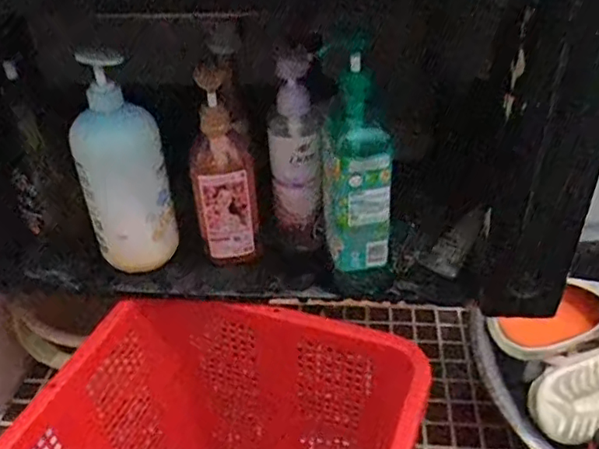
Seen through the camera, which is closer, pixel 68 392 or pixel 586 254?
pixel 68 392

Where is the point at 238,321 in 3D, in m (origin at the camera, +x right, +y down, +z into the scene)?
(-0.074, 0.118, 0.720)

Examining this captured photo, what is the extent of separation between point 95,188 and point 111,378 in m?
0.334

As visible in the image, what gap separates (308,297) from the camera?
68.2 cm

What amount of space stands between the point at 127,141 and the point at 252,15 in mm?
190

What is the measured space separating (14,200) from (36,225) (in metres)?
0.039

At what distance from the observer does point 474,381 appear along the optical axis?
963 millimetres

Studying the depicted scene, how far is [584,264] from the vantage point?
1.158 m

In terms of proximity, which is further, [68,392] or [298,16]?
[68,392]

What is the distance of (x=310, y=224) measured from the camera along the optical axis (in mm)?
716

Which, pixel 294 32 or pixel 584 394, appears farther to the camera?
pixel 584 394

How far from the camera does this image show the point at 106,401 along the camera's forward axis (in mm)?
861

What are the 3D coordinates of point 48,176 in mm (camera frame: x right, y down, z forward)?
(-296, -56, 705)

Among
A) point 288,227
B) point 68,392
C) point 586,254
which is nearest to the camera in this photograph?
point 288,227

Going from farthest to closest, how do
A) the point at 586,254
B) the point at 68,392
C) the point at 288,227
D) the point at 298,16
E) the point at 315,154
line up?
the point at 586,254 > the point at 68,392 > the point at 288,227 > the point at 315,154 > the point at 298,16

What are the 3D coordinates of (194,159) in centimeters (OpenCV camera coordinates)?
(-11.6, -7.2, 65.9)

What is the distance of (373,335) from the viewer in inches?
25.42

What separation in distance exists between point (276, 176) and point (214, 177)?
0.259ft

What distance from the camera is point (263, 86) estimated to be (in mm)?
644

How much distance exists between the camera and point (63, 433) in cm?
83.9

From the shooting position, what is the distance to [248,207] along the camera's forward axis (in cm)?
68.4

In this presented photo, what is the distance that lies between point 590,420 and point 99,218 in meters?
0.668

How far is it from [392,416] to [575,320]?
1.333 feet
